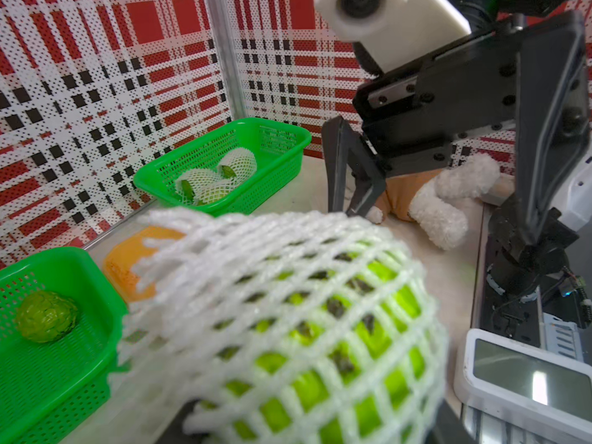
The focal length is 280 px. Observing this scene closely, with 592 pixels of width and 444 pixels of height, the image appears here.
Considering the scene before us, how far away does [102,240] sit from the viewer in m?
0.668

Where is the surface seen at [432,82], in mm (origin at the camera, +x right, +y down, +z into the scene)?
(77, -73, 152)

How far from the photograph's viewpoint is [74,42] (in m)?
0.550

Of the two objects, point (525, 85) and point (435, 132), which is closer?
point (525, 85)

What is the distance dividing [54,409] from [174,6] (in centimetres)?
75.7

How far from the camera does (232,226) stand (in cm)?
8.0

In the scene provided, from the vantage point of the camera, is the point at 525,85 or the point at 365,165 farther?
the point at 365,165

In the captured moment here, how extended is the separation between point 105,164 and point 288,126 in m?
0.435

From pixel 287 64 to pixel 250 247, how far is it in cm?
80.1

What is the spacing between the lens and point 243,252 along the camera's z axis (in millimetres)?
72

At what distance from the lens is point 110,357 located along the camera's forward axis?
1.095 ft

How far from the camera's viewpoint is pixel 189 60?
29.68 inches

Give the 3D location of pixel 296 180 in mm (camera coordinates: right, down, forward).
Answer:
(5, -101, 733)

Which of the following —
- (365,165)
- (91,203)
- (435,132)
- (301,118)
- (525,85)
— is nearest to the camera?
(525,85)

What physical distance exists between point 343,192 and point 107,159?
67.6cm

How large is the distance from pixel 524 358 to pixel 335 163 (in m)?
0.322

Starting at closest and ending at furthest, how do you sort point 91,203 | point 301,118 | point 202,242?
point 202,242 < point 91,203 < point 301,118

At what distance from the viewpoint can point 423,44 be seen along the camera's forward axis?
0.153m

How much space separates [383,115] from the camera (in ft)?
0.634

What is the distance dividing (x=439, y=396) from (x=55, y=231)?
2.531 ft

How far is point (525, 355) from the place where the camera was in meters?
0.310

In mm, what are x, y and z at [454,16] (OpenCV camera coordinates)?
(80, -98, 136)

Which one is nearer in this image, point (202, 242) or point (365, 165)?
point (202, 242)
